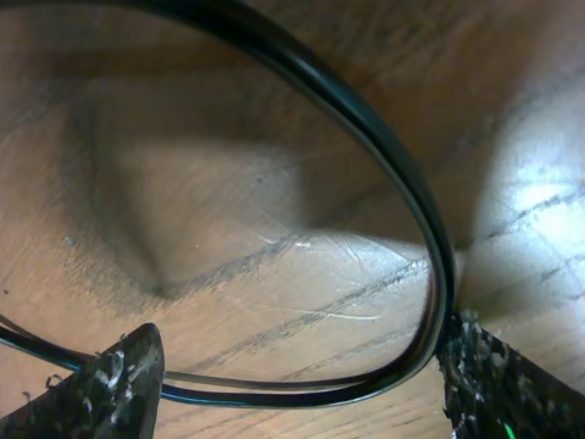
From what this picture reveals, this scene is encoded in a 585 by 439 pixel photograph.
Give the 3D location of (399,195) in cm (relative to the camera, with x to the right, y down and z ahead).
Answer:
(2.0, -0.4, 7.4)

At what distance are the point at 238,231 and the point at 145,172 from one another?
22mm

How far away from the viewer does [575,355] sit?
9.2cm

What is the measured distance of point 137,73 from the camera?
68mm

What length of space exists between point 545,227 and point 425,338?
3.9 centimetres

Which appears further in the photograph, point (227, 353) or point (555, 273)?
point (227, 353)

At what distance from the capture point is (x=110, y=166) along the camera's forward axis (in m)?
0.080

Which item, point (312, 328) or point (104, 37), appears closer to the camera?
point (104, 37)

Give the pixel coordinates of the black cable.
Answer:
(394, 159)

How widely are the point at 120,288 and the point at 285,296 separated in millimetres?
45

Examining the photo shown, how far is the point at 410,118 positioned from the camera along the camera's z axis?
0.213ft

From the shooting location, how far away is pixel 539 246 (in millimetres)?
76

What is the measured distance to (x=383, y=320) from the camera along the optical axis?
0.095m

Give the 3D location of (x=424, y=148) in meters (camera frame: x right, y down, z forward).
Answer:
(0.023, -0.012, 0.067)

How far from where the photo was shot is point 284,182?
76mm

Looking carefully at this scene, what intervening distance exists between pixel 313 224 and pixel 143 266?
4.5 cm

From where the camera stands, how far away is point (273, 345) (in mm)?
108

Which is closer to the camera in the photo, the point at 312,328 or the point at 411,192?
the point at 411,192
